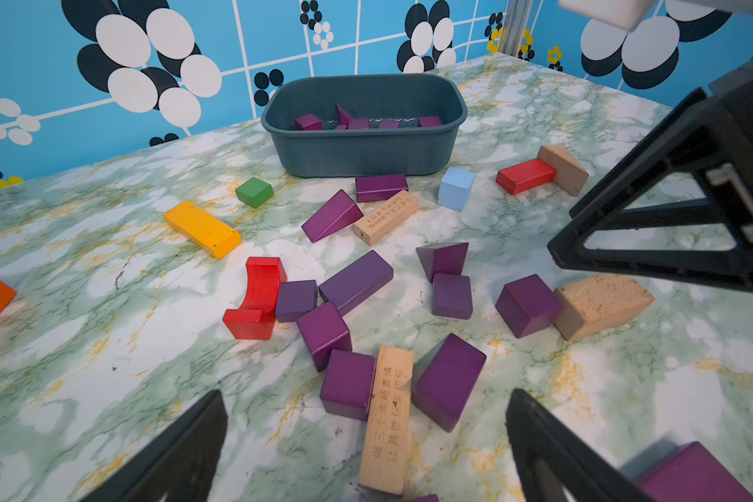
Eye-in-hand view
Q1. How far should you strafe to line up with the tan printed bar? (in cm)
A1. 1.6 centimeters to the right.

Q2. Going 2 centimeters along the direction the fingers point: short of the tan printed bar still? Reply YES or NO.
A2. YES

Q3. which direction should the robot hand go, and how much, to face the storage bin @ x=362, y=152 straight on
(in cm)
A3. You'd go 0.3 centimeters to the right and 2.4 centimeters up.

Q4. Question for the scene: gripper goes 20 centimeters ahead in its facing direction — is the storage bin still beyond it? Reply YES or NO.
A4. YES

Q5. how much to nudge the hand left or right for the red arch block
(in cm)
A5. For the red arch block: 8.5 centimeters to the left.

Q6. Tell me whether the jaws would still fall short of the light-blue cube once pushed 10 centimeters along their axis. Reply YES or NO.
A6. YES

Q7. How far does the camera sit from the red arch block? (in cm)
A7. I'd say 24.5 centimeters.

Q8. Is the arm lined up on the light-blue cube, give or take 5 centimeters? Reply YES or NO.
A8. NO

